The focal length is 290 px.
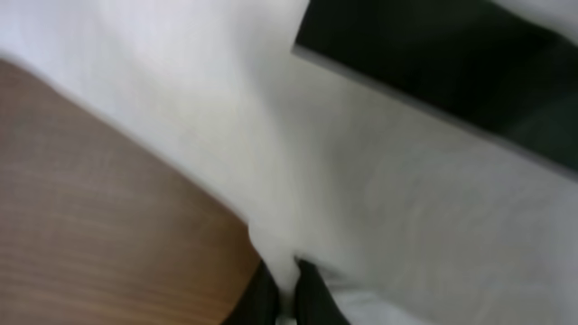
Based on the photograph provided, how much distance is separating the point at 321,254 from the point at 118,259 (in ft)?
0.226

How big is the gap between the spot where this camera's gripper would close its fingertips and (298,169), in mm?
32

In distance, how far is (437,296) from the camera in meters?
0.112

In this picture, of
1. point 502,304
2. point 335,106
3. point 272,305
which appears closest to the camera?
point 272,305

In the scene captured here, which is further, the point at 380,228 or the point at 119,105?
the point at 380,228

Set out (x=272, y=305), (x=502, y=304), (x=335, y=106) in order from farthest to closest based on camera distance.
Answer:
(x=502, y=304), (x=335, y=106), (x=272, y=305)

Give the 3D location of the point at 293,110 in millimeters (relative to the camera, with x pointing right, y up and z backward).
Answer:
(1, 16, -91)

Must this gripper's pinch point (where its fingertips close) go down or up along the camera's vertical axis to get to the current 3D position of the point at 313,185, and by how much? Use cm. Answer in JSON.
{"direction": "up", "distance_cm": 2.6}

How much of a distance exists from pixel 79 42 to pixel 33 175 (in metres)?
0.041

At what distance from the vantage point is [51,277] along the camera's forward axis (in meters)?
0.099

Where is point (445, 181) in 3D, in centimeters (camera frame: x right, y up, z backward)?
(5.4, -0.6, -10.1)

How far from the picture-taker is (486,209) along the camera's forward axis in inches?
4.15

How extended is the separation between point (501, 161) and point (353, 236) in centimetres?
5.8

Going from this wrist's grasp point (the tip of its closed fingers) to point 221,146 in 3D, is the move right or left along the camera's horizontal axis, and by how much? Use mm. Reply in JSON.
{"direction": "left", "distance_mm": 20}

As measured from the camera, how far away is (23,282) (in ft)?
0.326

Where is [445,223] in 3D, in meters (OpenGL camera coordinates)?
(0.057, -0.022, -0.106)

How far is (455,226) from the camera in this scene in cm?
10.6

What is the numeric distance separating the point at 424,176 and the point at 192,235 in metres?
0.080

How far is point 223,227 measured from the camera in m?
0.094

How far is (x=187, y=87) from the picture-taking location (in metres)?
0.085

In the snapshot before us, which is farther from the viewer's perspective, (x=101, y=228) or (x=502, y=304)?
(x=502, y=304)

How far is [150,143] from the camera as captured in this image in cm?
8.7

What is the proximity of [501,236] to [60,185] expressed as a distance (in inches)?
5.92

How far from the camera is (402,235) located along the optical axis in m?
0.105

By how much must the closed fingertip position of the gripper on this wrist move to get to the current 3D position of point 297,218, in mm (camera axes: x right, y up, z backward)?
(4, 15, -4)

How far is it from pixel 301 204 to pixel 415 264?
5.0 cm

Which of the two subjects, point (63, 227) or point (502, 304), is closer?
point (63, 227)
